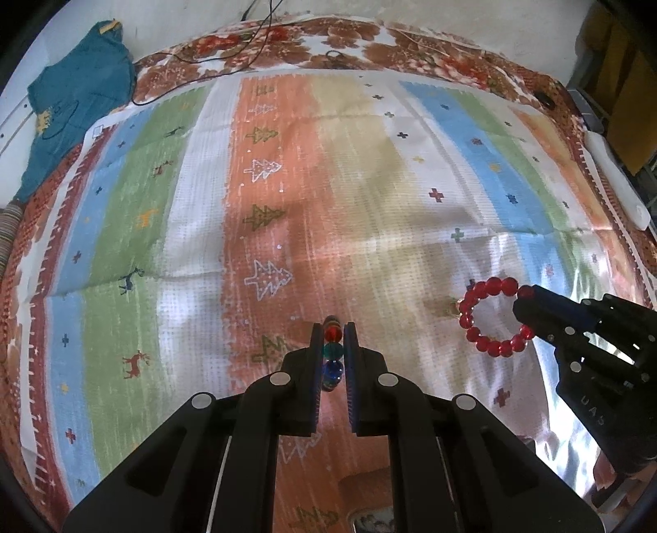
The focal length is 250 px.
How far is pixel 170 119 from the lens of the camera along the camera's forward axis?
11.99 inches

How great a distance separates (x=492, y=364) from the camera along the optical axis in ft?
0.629

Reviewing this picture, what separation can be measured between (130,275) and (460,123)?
534 mm

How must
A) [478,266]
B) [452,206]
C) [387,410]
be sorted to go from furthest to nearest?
[452,206], [478,266], [387,410]

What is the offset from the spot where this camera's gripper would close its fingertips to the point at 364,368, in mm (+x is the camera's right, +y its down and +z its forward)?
(11, 0, -47)

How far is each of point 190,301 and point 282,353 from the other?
0.308ft

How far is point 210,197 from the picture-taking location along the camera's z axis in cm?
24.3

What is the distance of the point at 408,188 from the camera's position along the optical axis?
26.4 cm

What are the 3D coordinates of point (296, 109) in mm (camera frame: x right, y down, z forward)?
(-54, -240, 318)

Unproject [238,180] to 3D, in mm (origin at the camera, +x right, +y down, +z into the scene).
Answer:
(-105, -100, 255)

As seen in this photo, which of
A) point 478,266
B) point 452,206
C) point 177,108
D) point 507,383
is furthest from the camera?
point 177,108

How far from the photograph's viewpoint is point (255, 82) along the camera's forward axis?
13.93 inches

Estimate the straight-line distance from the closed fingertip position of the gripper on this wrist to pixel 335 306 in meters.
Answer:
0.080

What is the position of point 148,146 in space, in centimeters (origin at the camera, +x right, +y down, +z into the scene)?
(-28.7, -19.4, 27.8)

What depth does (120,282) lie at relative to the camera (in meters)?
0.192

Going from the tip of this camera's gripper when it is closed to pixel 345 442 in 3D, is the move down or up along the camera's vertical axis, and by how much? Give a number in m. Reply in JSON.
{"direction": "down", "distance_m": 0.099}

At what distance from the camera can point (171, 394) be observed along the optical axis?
0.525ft

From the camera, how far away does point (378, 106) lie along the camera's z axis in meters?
0.341

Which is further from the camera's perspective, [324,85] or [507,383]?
[324,85]

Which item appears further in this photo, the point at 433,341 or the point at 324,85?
the point at 324,85

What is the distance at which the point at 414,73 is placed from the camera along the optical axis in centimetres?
44.3

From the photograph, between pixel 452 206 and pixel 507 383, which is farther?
pixel 452 206

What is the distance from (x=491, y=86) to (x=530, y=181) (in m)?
0.428

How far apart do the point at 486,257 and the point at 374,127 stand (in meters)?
0.230

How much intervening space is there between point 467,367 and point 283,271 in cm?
18.8

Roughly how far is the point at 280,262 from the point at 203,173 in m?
0.157

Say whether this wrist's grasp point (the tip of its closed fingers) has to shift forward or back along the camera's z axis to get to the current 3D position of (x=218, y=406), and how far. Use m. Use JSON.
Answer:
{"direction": "back", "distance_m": 0.067}
